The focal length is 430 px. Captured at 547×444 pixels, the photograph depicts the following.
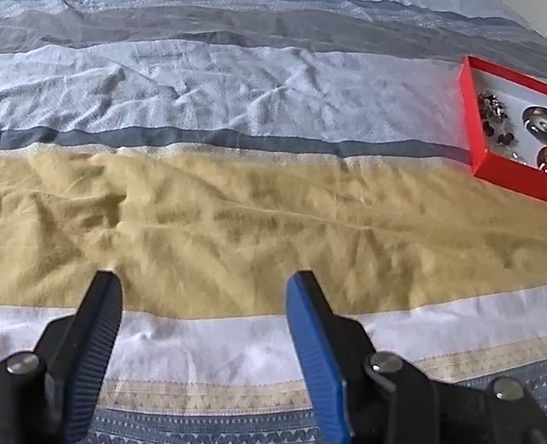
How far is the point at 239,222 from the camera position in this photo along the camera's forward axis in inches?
12.93

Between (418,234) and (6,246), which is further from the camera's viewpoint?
(418,234)

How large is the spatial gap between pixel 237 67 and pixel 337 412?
1.548 ft

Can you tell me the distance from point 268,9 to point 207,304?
0.525 meters

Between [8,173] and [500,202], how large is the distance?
0.472 m

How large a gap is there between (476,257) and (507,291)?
0.138ft

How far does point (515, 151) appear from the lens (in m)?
0.461

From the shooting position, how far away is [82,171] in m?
0.341

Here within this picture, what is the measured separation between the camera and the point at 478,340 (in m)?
0.281

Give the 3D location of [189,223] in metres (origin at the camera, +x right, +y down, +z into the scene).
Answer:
(-0.063, 0.001, 0.321)

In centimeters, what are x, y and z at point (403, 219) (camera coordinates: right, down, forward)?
(11.3, 0.0, 36.2)

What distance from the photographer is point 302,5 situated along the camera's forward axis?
65.8 cm

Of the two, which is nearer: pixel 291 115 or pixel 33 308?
pixel 33 308

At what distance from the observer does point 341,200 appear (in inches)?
14.51

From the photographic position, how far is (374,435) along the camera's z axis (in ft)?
0.232

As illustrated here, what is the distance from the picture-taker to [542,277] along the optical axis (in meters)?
0.337

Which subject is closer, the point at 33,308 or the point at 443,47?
the point at 33,308

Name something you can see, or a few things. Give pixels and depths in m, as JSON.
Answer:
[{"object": "red box", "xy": [471, 118], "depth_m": 0.456}]
